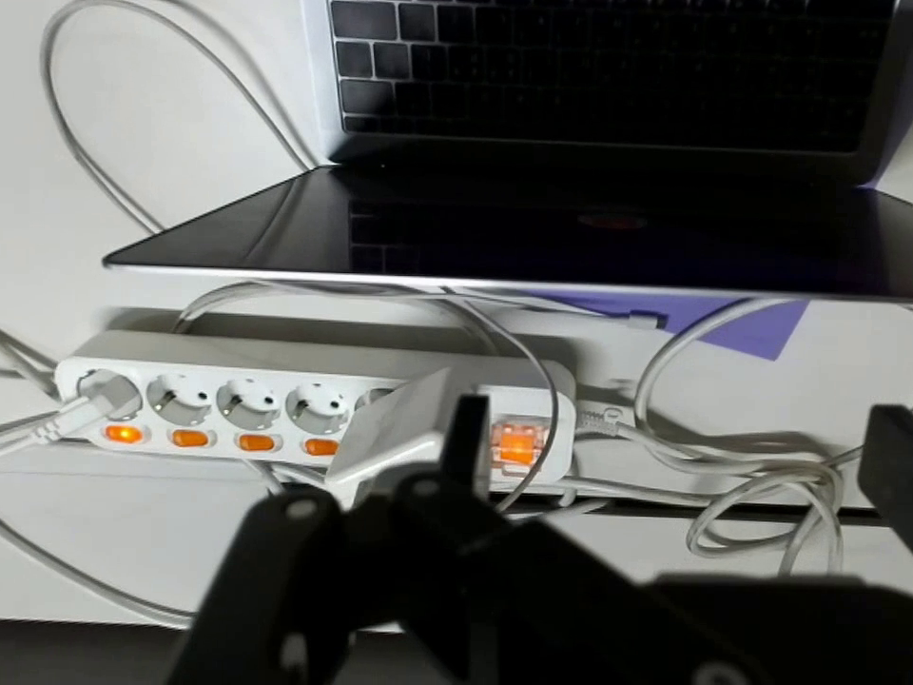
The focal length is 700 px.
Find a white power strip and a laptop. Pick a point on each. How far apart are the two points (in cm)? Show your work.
White power strip: at (248, 398), depth: about 44.4 cm
Laptop: at (625, 146), depth: about 37.4 cm
Gap across the image: about 27.1 cm
Depth gap = 44.4 - 37.4 = 7.0 cm
Distance = sqrt(gap across the image^2 + depth gap^2) = sqrt(27.1^2 + 7.0^2) = 28.0 cm
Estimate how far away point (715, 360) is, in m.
0.458
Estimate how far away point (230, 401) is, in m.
0.440
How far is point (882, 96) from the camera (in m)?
0.359
